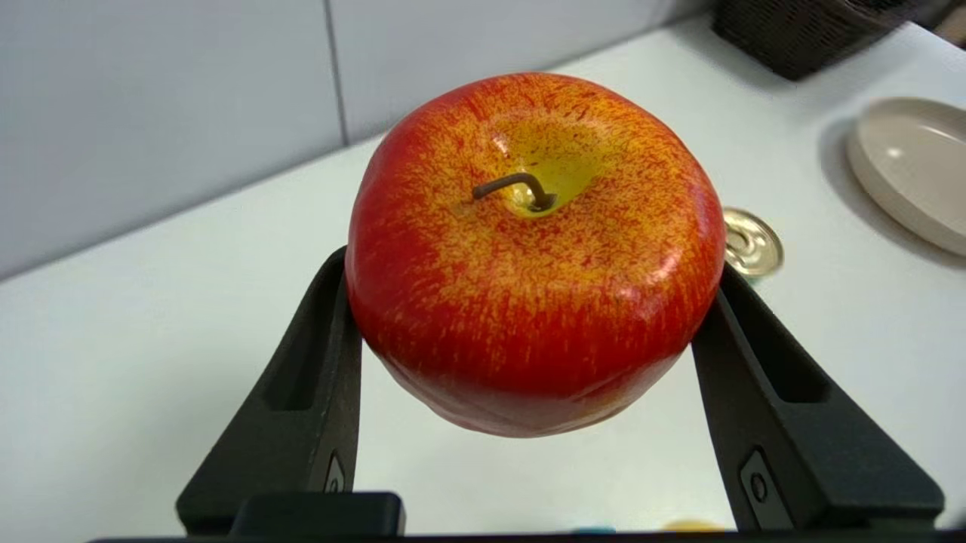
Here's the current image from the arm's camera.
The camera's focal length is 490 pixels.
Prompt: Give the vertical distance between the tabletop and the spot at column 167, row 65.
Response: 11.1cm

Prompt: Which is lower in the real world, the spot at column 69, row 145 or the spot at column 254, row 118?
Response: the spot at column 254, row 118

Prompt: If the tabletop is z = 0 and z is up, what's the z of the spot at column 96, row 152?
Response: 6.8cm

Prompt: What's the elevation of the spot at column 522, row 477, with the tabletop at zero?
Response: 0.0cm

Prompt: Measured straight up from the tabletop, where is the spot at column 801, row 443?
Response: 24.8cm

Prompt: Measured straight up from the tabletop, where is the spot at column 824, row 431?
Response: 24.8cm

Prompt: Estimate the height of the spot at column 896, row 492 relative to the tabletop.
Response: 25.2cm

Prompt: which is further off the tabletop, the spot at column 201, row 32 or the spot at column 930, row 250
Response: the spot at column 201, row 32

